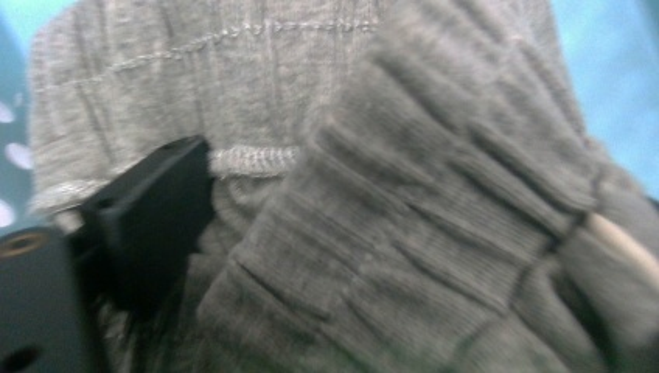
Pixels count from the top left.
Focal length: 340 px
the spot at pixel (585, 55) camera distance:
111 millimeters
the spot at pixel (620, 122) rearward offset from the spot at pixel (17, 72):
21 millimeters
the spot at pixel (639, 80) depth from viewpoint:
112 millimeters
the spot at pixel (0, 226) depth (from camera):
84 millimeters
the spot at pixel (0, 226)–the spot at pixel (620, 122) distance:
185 millimeters
the spot at pixel (605, 17) distance to camera:
110 millimeters
depth reading for the spot at pixel (633, 61):
111 millimeters
